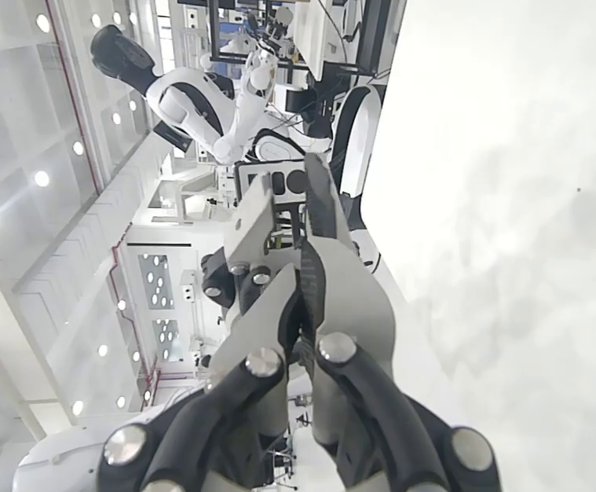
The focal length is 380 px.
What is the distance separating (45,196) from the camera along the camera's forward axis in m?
4.66

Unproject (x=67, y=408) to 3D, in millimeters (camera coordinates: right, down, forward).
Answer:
(-3041, 2169, 4591)

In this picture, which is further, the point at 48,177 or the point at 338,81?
the point at 48,177

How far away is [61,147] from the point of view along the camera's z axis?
16.195ft

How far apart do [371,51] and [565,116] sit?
218.6 cm

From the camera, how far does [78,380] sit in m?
4.91

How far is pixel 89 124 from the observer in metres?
5.20

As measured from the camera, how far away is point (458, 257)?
0.31 metres

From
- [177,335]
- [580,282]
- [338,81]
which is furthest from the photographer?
[177,335]

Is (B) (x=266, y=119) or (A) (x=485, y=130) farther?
(B) (x=266, y=119)

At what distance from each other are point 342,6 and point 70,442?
3.07 m

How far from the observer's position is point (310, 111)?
2754 mm

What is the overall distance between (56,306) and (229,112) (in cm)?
428.1

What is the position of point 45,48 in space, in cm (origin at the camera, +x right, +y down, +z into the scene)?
(-316.3, -247.5, 468.5)

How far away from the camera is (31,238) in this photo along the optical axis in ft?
14.61

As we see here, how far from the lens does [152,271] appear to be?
18.610 feet

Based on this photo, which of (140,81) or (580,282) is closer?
(580,282)

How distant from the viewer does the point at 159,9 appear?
5.18 m

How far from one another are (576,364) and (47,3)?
6.27 metres

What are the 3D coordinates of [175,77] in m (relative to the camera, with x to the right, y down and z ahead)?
(-0.516, -0.723, 1.587)

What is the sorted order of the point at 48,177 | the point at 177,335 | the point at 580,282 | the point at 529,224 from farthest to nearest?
1. the point at 177,335
2. the point at 48,177
3. the point at 529,224
4. the point at 580,282

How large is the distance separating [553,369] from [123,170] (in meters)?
6.23

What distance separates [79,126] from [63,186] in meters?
0.92
